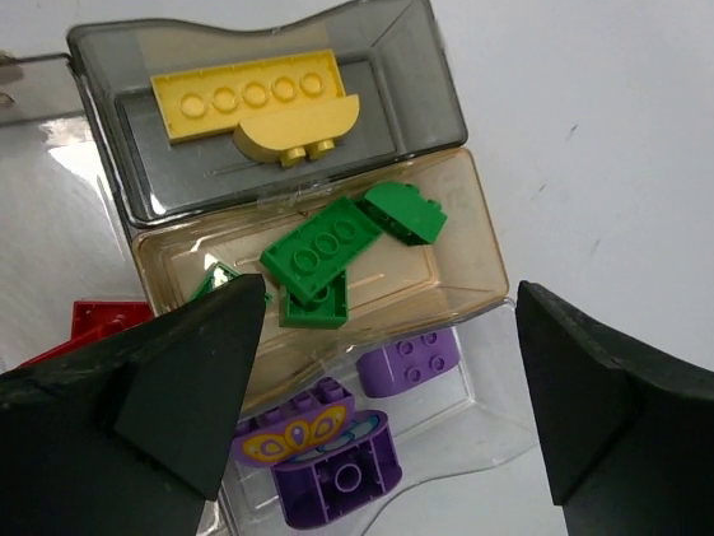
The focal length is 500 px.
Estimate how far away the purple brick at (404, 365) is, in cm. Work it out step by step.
Physical span ~ 5.9 cm
Opposite edges: (360, 380), (457, 348)
Span in the image = sqrt((457 - 360)**2 + (380 - 348)**2) = 102 px
Distance = focal length * physical span / span in the image = 500 * 5.9 / 102 = 28.9 cm
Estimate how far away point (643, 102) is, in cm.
40.5
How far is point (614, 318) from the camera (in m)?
0.375
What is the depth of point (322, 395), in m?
0.253
